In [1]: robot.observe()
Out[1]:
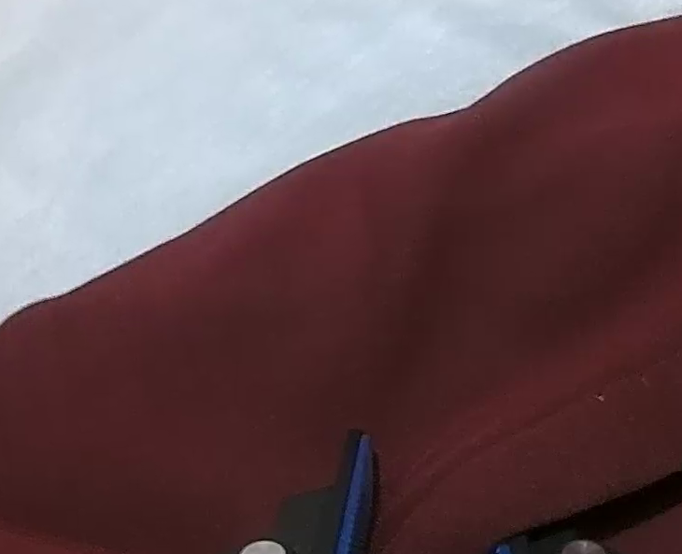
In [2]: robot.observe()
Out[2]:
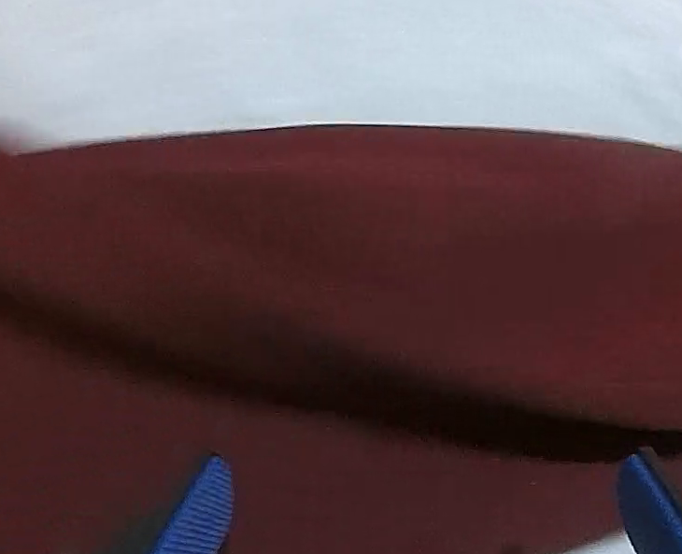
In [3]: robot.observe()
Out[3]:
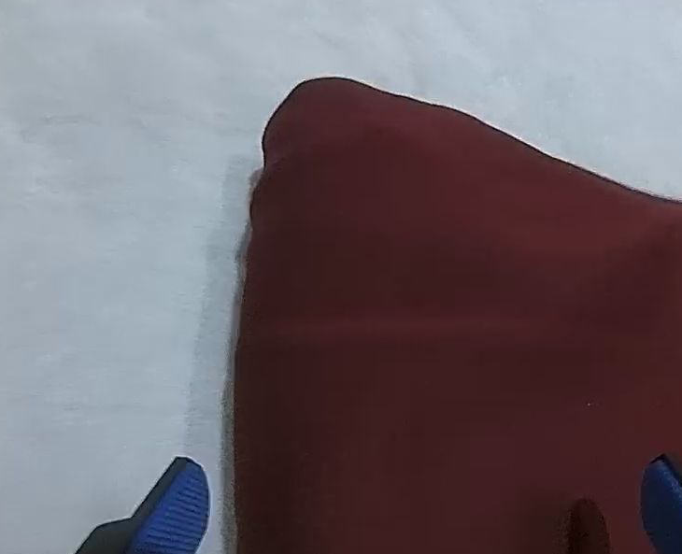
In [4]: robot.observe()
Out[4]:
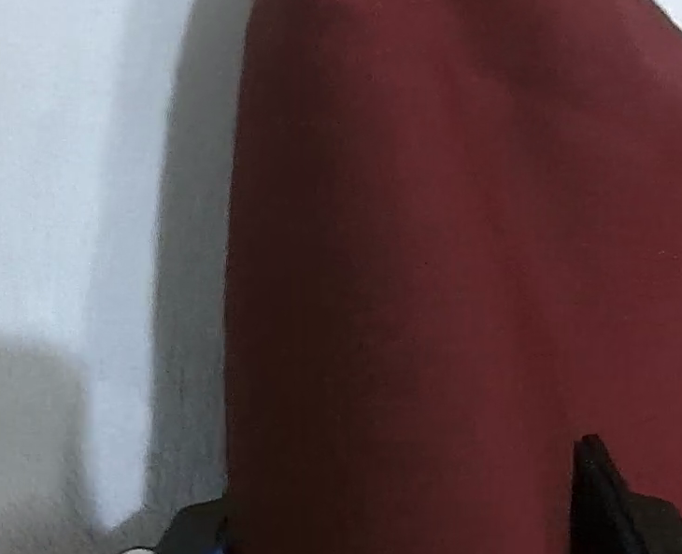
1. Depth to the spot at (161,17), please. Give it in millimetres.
134 millimetres.
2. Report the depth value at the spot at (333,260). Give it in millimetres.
84 millimetres.
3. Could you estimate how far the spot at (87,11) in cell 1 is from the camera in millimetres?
403 millimetres.
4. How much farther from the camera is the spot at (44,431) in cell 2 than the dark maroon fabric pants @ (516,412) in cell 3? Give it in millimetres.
25 millimetres.
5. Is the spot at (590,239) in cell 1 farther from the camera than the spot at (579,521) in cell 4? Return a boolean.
True
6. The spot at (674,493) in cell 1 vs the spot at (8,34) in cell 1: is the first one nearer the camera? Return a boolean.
True
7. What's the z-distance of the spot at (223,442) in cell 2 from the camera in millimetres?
168 millimetres.
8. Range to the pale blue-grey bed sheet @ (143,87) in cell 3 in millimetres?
277 millimetres.
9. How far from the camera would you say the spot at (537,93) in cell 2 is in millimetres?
268 millimetres.
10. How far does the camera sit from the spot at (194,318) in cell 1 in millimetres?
155 millimetres.
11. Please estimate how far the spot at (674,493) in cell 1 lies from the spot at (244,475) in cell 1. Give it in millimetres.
98 millimetres.
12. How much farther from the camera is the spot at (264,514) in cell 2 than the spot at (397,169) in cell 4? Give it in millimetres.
71 millimetres.
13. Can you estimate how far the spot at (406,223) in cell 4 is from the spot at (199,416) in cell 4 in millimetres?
69 millimetres.
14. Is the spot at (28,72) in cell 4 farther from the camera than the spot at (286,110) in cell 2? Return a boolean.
False
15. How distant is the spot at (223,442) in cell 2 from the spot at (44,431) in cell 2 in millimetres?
61 millimetres.
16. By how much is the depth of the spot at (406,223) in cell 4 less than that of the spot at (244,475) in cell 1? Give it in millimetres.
46 millimetres.
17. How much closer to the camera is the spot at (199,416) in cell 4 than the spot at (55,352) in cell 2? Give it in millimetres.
53 millimetres.
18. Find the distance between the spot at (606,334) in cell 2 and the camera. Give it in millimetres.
183 millimetres.
